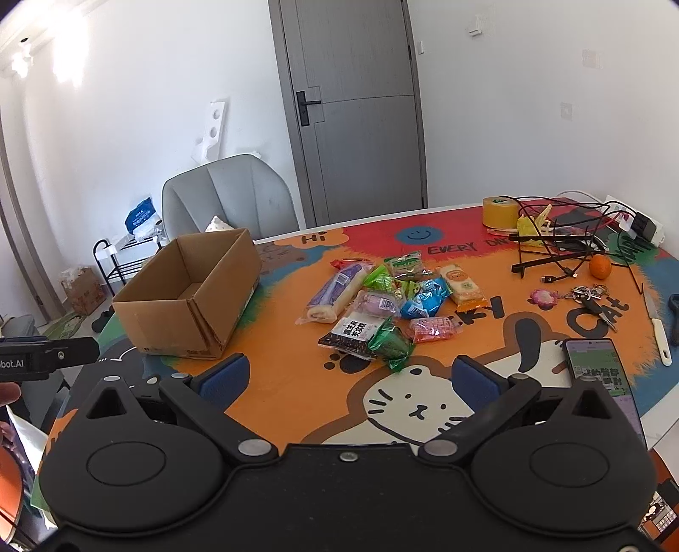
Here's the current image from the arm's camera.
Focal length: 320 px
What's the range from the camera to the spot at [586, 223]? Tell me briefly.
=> About 22.2 inches from the camera.
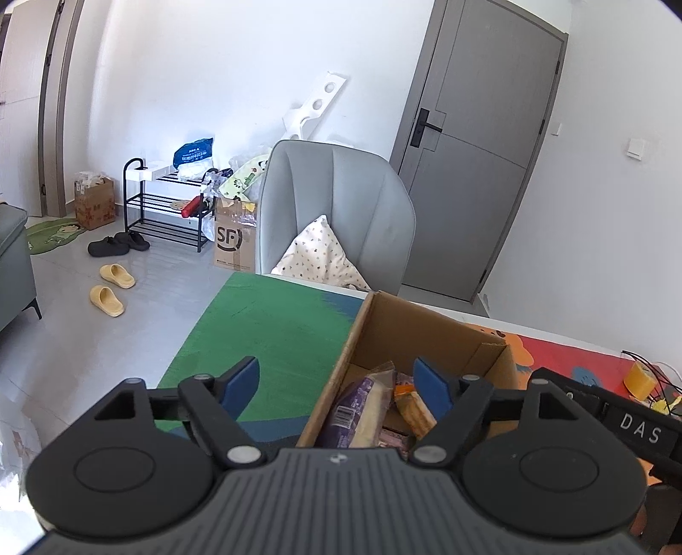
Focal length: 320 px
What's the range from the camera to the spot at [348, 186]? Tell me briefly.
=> About 32.1 inches from the camera.
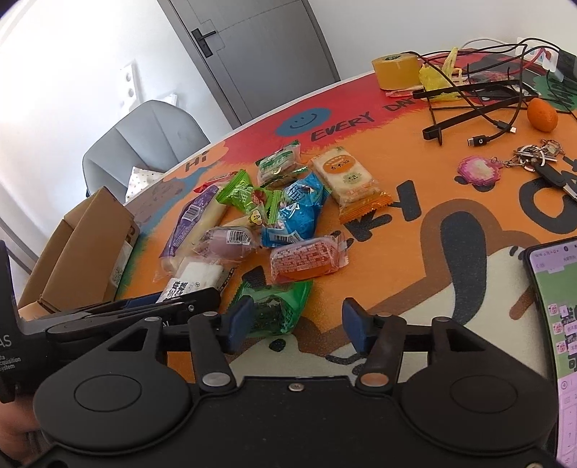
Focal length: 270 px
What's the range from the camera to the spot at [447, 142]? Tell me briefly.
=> About 9.3 inches from the camera.
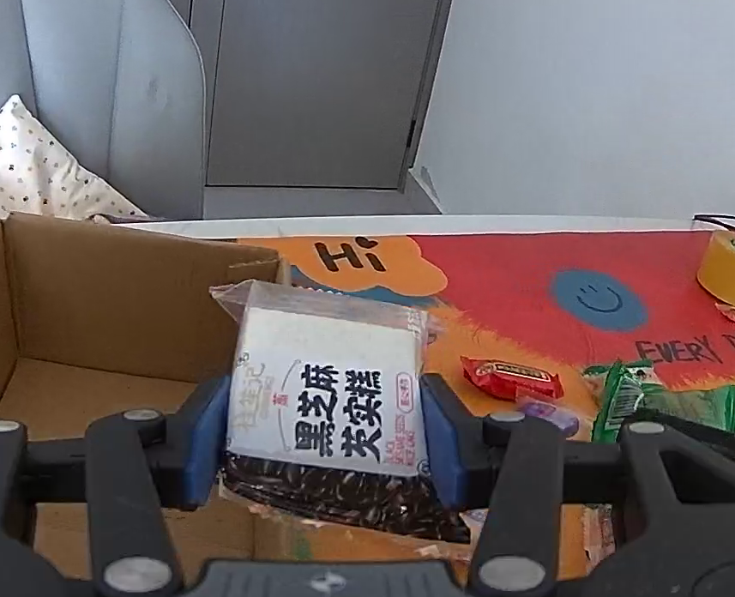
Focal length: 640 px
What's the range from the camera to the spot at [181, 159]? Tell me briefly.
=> About 33.5 inches from the camera.
